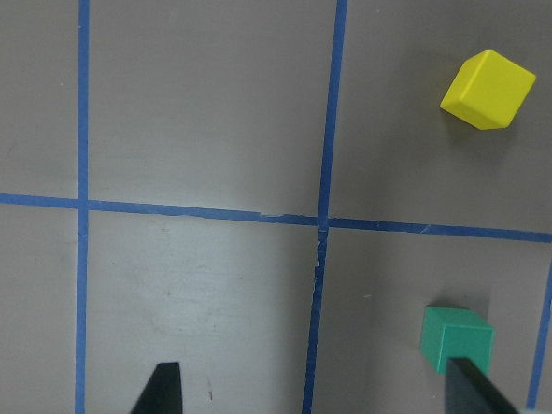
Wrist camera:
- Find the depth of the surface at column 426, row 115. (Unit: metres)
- 0.421 metres
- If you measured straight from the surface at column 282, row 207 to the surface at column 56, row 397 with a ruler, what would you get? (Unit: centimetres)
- 31.3 centimetres
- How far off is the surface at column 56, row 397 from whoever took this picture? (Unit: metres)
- 0.454 metres
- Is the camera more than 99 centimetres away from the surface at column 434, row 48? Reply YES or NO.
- NO
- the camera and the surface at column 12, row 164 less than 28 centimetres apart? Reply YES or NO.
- NO
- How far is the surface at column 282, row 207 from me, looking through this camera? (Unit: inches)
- 17.0 inches
